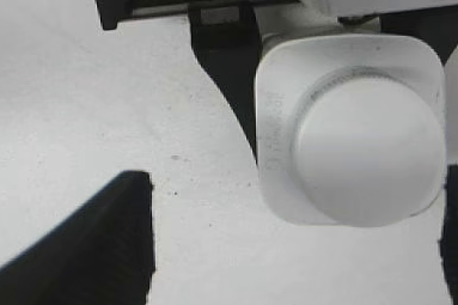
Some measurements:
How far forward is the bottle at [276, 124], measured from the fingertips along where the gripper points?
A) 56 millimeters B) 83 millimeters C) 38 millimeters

A

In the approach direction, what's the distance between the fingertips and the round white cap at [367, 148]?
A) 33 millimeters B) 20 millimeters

A

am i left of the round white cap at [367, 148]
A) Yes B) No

A

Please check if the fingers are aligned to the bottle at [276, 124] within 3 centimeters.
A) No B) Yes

B

